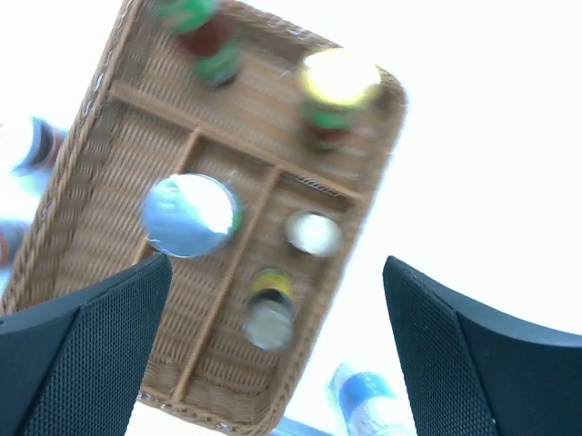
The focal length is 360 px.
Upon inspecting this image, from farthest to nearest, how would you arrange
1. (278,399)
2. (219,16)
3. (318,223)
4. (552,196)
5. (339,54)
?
(552,196) > (278,399) > (219,16) > (318,223) > (339,54)

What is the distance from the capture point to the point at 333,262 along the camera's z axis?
35.2 cm

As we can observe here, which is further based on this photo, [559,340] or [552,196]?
[552,196]

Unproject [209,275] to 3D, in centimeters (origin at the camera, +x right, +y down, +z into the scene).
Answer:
(-9.1, 5.9, 39.9)

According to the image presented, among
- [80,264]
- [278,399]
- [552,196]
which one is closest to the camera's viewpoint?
[278,399]

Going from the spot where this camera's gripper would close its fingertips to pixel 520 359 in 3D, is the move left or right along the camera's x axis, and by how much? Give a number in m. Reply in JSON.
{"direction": "right", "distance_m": 0.045}

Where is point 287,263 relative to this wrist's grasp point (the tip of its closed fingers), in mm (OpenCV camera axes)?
(2, 29, 253)

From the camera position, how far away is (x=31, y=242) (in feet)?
1.097

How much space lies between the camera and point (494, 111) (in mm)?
408

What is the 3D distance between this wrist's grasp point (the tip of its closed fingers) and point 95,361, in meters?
0.075

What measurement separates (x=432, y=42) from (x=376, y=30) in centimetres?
6.5

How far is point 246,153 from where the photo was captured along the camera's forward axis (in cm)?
34.4

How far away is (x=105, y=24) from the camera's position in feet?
1.256

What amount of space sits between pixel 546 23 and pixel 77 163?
0.533 meters

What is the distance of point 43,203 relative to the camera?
0.332 meters

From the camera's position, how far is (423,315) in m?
0.103

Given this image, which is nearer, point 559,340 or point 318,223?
point 559,340

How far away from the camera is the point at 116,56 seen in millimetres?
329

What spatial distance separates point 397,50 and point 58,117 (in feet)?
1.260

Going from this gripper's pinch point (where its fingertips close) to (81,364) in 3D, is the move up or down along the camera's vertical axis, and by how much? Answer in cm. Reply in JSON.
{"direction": "down", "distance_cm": 1.9}

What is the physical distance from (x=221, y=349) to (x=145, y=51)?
0.333 metres

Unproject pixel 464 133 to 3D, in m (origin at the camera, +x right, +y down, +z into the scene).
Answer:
(0.200, -0.104, 0.408)

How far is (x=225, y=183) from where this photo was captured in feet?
1.293

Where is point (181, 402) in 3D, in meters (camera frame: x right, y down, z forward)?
(-0.109, 0.179, 0.351)

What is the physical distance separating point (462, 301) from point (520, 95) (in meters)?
0.419

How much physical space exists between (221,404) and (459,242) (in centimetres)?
32.3

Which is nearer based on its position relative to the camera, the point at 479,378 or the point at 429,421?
the point at 479,378
